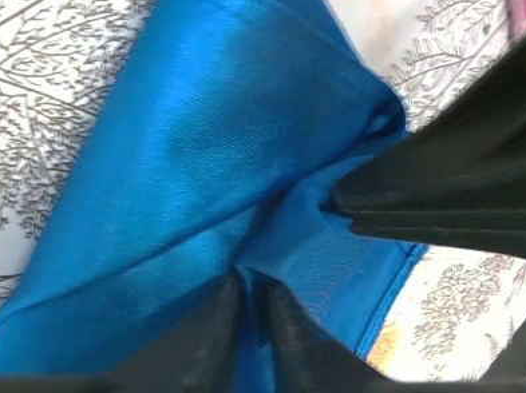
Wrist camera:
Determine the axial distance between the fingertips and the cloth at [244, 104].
0.010 m
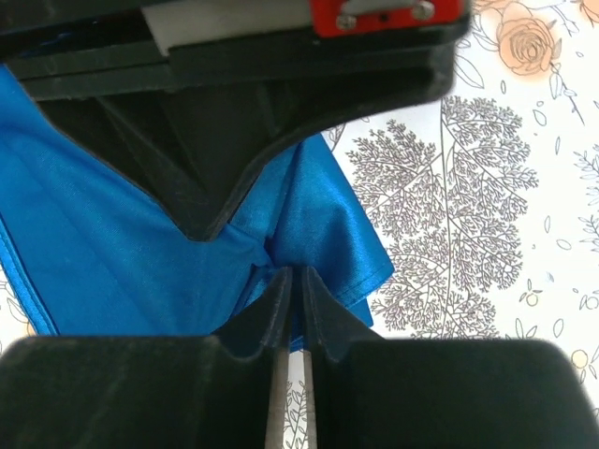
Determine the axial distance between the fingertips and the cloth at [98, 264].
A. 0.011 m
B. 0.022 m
A.
